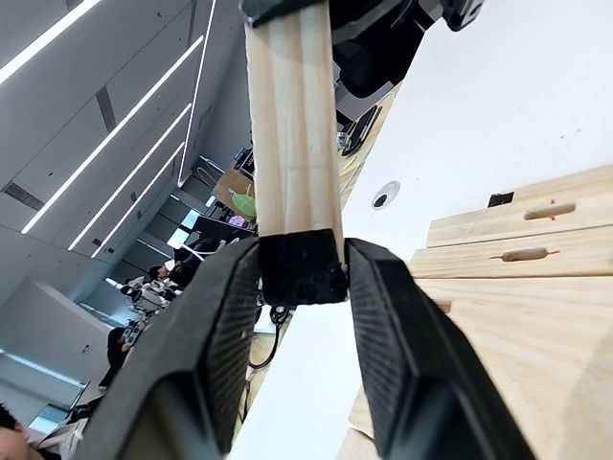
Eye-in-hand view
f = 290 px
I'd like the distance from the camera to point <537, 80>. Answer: 32.8 centimetres
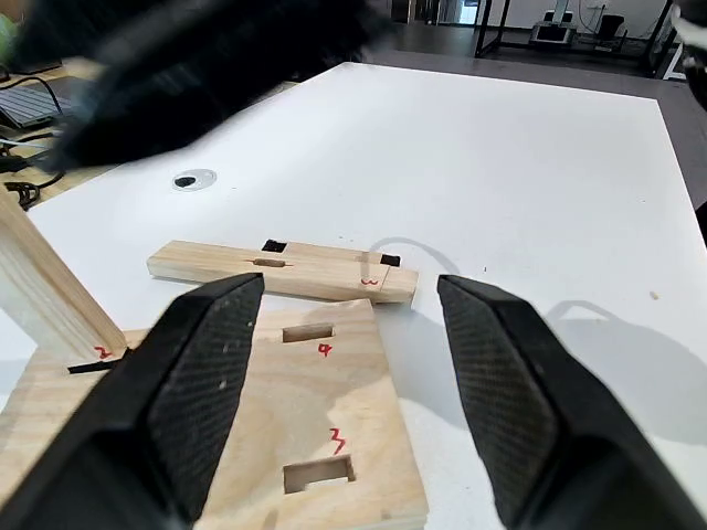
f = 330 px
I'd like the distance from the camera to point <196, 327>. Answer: 6.4 centimetres
